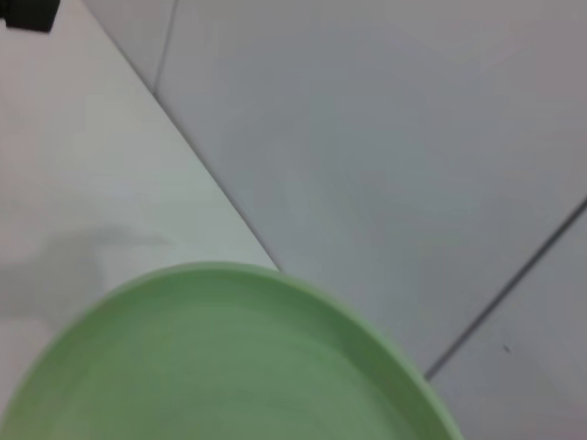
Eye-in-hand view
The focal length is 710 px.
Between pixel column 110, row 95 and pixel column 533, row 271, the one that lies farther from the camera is pixel column 110, row 95.
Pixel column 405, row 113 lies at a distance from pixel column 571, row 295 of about 148 millimetres.
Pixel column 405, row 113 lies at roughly 445 millimetres from the camera.
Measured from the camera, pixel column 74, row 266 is 533 millimetres away.
